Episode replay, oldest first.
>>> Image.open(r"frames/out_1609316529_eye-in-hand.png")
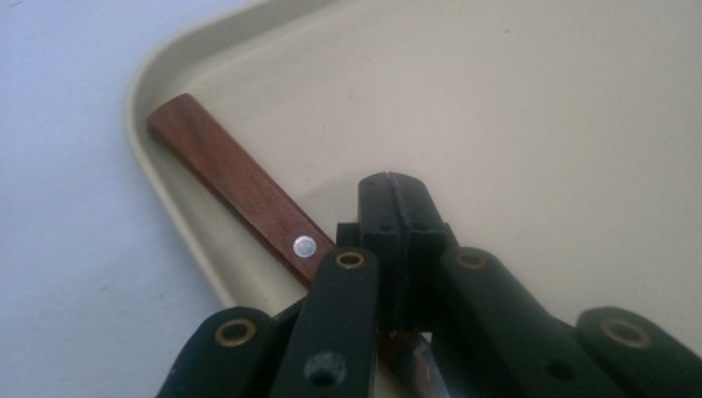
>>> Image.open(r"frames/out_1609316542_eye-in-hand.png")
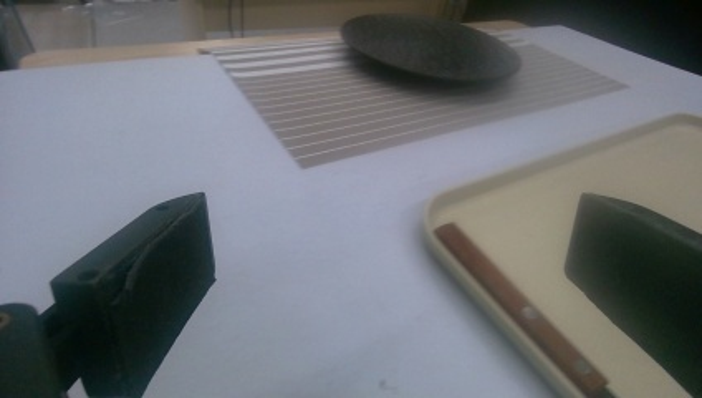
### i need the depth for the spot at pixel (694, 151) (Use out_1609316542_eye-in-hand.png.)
12.9 inches

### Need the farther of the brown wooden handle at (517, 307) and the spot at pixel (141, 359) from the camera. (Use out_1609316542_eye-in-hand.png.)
the brown wooden handle at (517, 307)

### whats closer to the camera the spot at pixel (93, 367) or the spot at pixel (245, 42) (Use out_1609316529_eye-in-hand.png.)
the spot at pixel (93, 367)

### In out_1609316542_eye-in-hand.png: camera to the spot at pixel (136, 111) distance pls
10.7 inches

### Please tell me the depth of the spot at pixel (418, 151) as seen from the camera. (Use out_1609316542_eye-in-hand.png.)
10.9 inches

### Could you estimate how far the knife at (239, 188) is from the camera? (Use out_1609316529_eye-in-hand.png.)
4.0 inches

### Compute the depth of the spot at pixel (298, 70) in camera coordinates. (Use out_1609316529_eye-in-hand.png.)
5.1 inches

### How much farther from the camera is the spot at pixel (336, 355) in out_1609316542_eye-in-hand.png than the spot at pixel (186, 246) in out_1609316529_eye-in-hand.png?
1.8 inches

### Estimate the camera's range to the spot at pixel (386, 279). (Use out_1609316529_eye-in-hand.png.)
3.2 inches

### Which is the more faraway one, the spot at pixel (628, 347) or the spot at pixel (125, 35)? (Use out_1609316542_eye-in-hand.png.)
the spot at pixel (125, 35)

